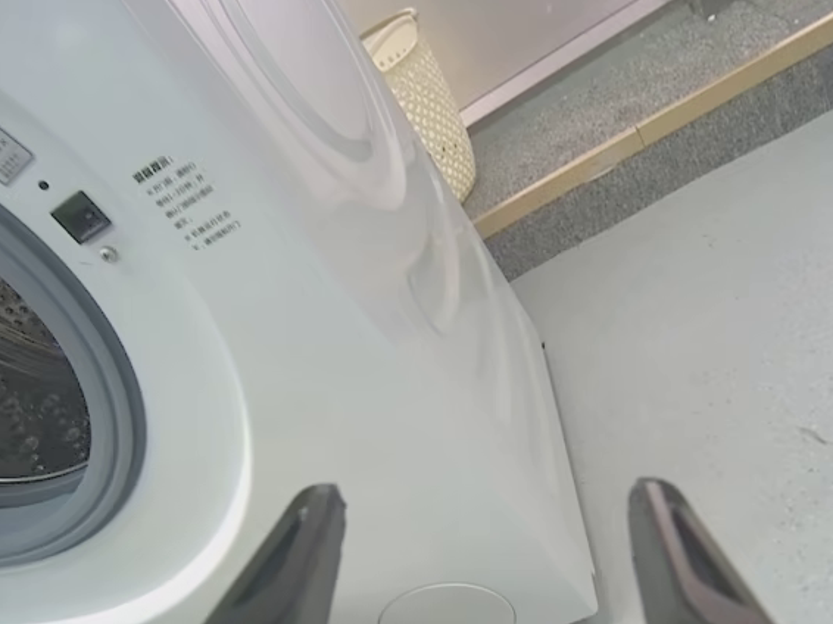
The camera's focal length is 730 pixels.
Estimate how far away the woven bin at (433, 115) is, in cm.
93.3
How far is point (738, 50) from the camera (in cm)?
95.4
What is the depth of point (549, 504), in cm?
57.1
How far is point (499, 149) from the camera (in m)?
1.132
